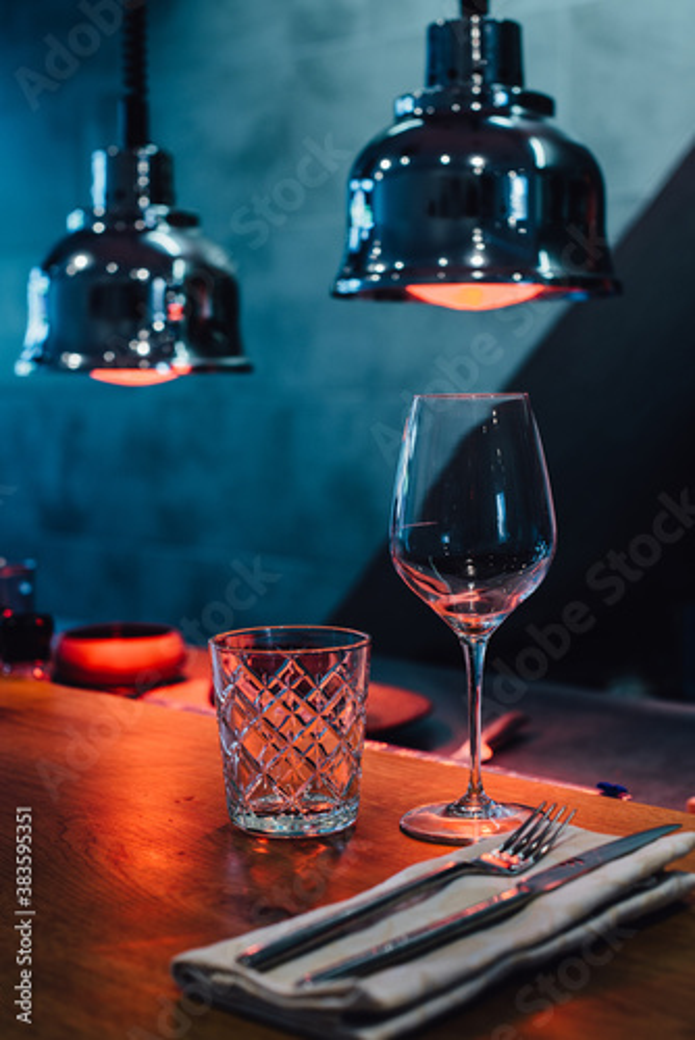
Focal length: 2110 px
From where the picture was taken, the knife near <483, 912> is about 0.946 m away.
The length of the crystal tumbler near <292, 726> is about 0.112 m.
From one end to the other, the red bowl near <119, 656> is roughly 0.116 m.
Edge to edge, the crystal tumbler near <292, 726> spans 0.077 m.
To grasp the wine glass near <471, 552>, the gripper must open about 0.084 m.
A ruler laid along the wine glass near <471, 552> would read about 0.238 m.
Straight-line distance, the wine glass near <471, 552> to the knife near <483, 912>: 0.228 m.
